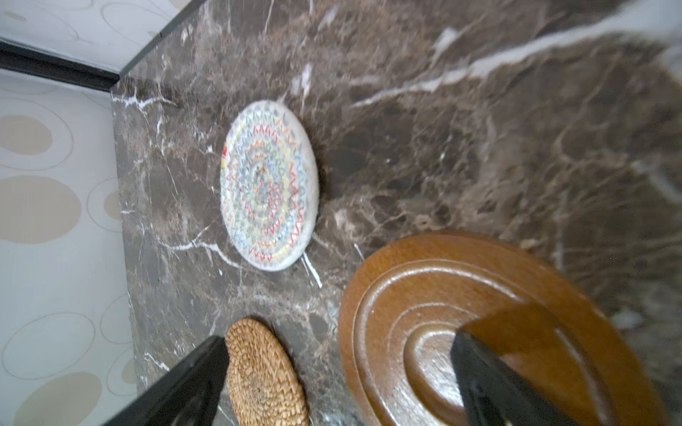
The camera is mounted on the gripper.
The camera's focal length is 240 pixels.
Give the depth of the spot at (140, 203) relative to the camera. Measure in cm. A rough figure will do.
35

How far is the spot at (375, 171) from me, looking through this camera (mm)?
118

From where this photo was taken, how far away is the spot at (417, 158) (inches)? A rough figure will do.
4

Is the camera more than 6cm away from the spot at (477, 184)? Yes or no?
Yes.

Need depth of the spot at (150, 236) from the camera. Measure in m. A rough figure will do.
0.34

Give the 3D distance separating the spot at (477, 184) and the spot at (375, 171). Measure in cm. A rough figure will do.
4

